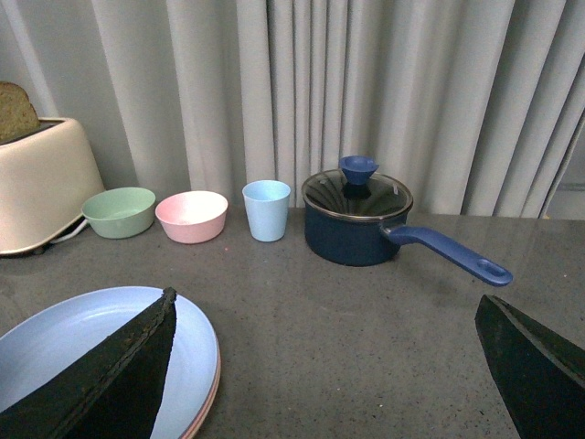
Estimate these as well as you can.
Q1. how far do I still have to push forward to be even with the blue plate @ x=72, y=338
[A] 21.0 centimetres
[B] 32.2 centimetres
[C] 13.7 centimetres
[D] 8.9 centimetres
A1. A

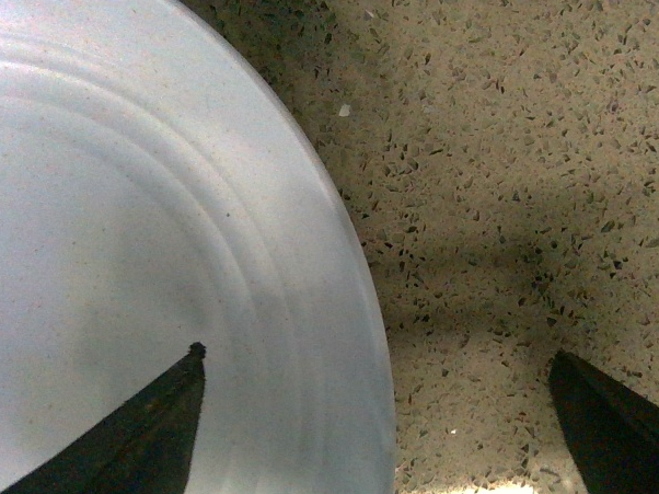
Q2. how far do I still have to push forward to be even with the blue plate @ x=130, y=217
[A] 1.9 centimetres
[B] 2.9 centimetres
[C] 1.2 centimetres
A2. B

